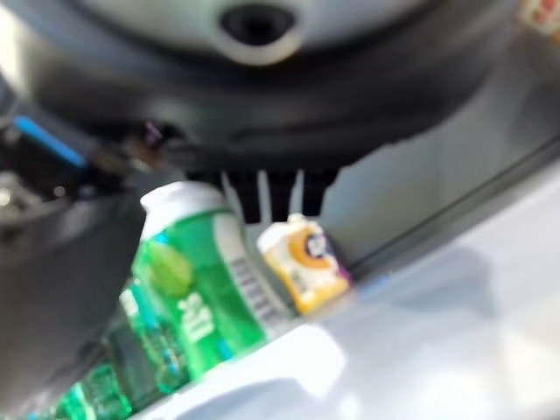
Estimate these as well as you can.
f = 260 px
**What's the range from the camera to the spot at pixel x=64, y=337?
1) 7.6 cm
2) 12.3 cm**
1)

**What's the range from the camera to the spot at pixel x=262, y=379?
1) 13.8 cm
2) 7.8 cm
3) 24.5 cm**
2)

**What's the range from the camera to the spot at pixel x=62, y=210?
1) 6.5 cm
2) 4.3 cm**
1)

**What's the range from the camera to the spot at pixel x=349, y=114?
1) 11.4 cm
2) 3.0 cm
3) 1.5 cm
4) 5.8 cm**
4)

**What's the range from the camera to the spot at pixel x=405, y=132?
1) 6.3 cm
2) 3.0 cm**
1)

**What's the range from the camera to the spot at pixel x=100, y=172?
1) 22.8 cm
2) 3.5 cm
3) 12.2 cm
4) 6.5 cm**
4)

